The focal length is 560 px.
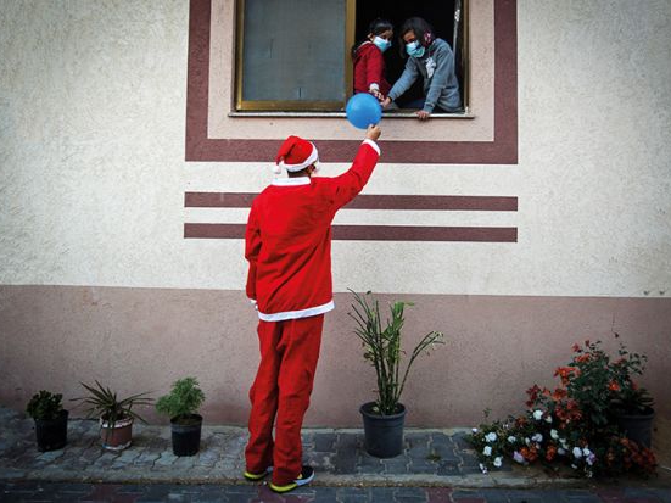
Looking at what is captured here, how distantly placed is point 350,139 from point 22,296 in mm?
3031

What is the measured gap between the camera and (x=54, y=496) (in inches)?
138

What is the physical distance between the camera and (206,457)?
157 inches

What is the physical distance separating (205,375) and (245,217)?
4.39ft

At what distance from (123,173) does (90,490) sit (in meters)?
2.43

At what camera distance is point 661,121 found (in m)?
4.49

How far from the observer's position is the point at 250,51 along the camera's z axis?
4.73 meters

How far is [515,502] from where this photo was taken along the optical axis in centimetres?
343

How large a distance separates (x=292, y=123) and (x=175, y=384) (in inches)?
87.9

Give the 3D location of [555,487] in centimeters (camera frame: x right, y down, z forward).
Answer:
(144, 154, 361)

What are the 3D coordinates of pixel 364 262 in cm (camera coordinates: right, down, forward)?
(24, 9, 454)

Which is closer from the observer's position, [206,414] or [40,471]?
[40,471]

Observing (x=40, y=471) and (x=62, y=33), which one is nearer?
(x=40, y=471)

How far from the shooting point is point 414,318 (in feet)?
14.8

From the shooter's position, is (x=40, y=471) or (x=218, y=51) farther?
(x=218, y=51)

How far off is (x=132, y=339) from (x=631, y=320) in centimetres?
409

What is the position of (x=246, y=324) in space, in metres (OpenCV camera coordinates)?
(-0.73, 0.60, 4.57)

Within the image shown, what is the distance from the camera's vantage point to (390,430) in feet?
12.9

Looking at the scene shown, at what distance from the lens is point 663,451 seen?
406 cm

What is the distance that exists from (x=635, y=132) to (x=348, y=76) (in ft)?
7.81

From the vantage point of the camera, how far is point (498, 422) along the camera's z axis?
14.1ft
